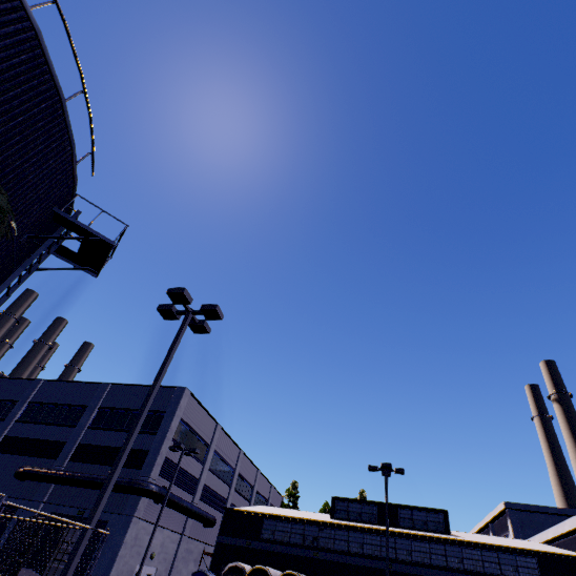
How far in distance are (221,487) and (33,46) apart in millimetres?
39057

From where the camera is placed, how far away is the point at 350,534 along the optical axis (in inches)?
1086

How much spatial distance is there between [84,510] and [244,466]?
21.1m

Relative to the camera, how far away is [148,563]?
24927 millimetres

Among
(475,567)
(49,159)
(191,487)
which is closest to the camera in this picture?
(49,159)

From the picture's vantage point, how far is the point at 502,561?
24.1 meters

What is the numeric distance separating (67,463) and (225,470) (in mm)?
16096

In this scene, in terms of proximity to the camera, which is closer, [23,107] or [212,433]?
[23,107]

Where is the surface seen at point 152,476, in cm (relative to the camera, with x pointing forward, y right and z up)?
(2548, -1023, -1447)

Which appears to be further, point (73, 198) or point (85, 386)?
point (85, 386)

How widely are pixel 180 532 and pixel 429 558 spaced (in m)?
21.1

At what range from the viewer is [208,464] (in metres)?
33.5

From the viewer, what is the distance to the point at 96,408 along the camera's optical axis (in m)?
30.7

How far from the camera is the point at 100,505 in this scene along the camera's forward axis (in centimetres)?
837

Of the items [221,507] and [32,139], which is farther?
[221,507]

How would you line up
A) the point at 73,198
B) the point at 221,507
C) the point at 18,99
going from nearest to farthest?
the point at 18,99 → the point at 73,198 → the point at 221,507

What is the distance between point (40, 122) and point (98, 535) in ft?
88.0

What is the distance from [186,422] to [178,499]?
20.4 feet

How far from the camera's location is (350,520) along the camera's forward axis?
3059cm

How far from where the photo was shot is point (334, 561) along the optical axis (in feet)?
86.7

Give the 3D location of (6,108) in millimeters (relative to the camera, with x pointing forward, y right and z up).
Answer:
(8624, -6652, 4226)

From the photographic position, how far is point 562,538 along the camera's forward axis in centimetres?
2917

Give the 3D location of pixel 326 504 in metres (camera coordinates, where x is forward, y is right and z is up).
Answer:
(61.24, 7.41, -41.06)
